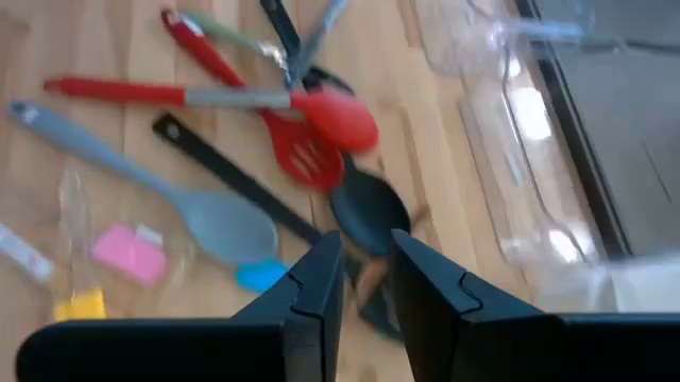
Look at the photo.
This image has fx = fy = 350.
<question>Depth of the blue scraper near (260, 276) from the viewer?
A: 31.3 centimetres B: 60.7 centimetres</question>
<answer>A: 31.3 centimetres</answer>
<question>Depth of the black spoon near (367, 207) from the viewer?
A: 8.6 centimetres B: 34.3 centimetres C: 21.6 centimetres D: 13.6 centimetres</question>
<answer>B: 34.3 centimetres</answer>
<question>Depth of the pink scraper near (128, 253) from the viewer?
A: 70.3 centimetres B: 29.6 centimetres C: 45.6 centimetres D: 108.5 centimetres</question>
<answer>B: 29.6 centimetres</answer>
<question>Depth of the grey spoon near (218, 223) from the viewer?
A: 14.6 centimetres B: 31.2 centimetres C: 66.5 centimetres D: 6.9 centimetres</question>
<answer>B: 31.2 centimetres</answer>
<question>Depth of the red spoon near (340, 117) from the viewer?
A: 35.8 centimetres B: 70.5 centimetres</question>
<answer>A: 35.8 centimetres</answer>
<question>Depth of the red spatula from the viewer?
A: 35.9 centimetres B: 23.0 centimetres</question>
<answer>A: 35.9 centimetres</answer>
